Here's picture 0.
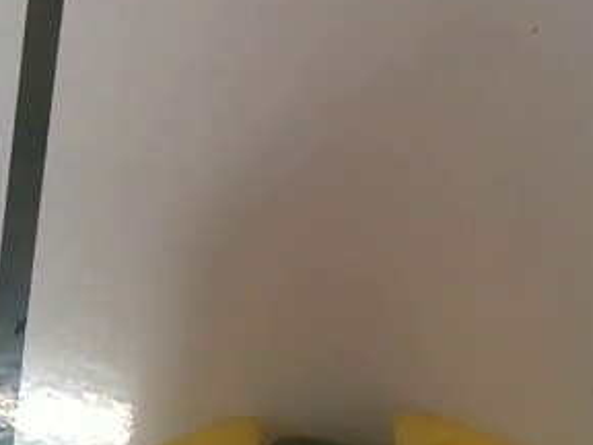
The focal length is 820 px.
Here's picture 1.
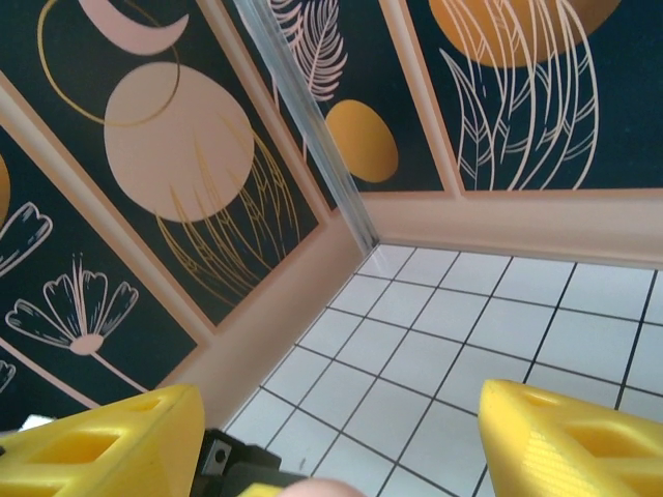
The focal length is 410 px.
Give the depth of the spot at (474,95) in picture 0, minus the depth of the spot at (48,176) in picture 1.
-462 mm
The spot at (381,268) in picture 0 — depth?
about 91 mm
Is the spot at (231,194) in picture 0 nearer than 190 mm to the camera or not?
yes
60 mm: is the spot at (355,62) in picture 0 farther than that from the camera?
yes
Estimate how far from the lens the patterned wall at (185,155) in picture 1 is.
about 678 mm
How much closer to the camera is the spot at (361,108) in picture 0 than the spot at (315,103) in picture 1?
721 mm
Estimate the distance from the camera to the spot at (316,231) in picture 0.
about 91 mm
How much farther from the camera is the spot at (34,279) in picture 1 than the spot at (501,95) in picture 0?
463 mm
